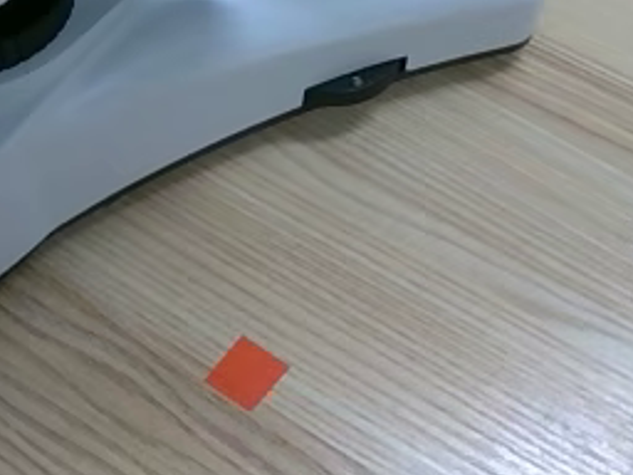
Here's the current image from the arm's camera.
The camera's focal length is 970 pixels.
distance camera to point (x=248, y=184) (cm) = 35.0
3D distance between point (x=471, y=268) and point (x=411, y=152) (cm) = 5.3
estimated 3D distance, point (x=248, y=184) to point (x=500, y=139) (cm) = 9.8
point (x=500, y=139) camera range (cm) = 36.8
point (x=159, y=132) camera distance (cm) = 31.7
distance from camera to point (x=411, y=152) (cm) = 36.2
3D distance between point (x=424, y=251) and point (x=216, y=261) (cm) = 7.2
